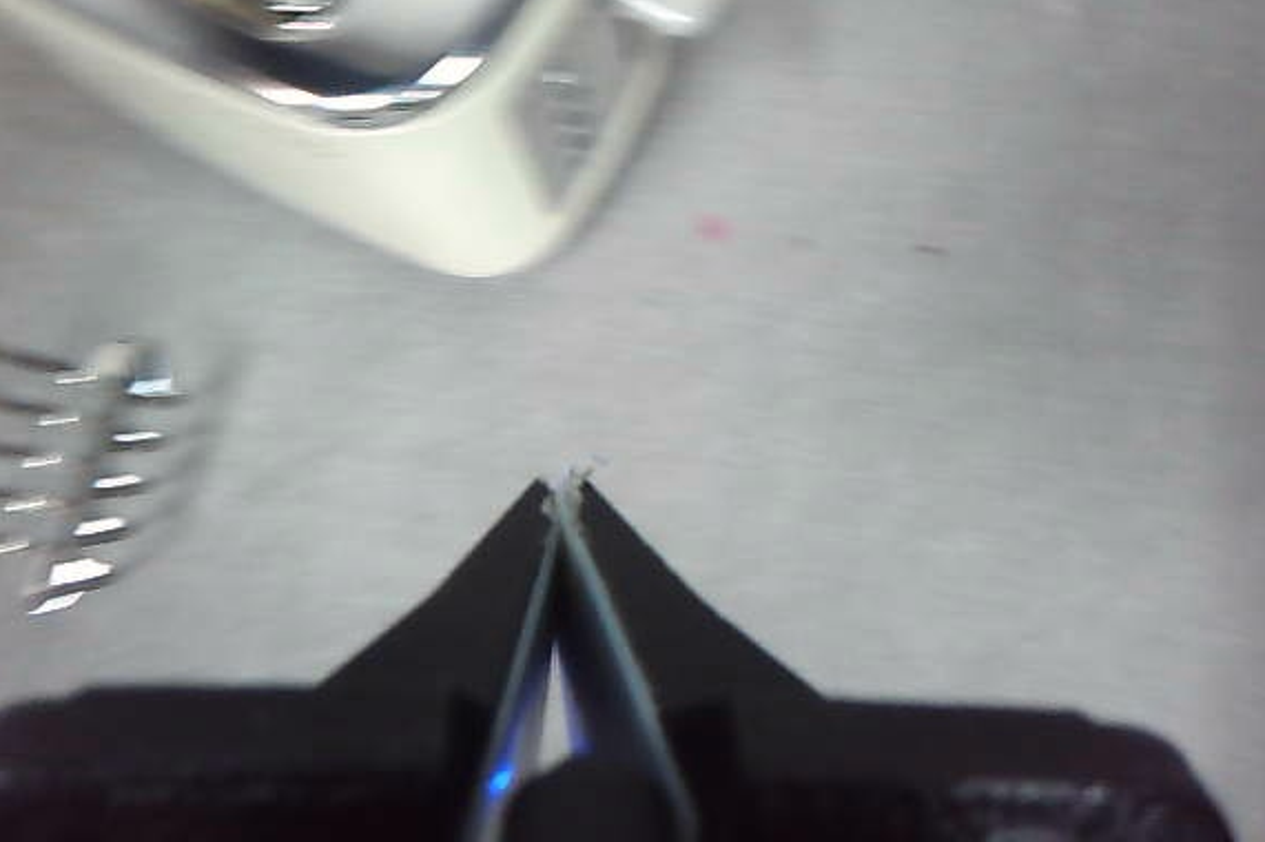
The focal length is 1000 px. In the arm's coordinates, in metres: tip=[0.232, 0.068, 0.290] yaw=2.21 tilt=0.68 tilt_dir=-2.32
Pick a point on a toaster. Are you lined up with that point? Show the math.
Toaster: pixel (399, 1)
Where the gripper would land, going straight down: (669, 571)
Error right in the picture ≈ -0.057 m
Error up in the picture ≈ 0.135 m
Picture right, in the arm's axes = (cos(yaw), sin(yaw)) = (cos(2.21), sin(2.21)) = (-0.597, 0.803)
Picture up, in the arm's axes = (-sin(yaw), cos(yaw)) = (-0.803, -0.597)
Move = error right · picture right + error up · picture up = -0.057 · (-0.597, 0.803) + 0.135 · (-0.803, -0.597) = (-0.074, -0.126) m
Target = tip + move = (0.232, 0.068) + (-0.074, -0.126) = (0.158, -0.058) m
Distance to move = √((-0.074)² + (-0.126)²) = 0.146 m
Lined up (within 0.02 m)? 0.146 ≥ 0.02, so no
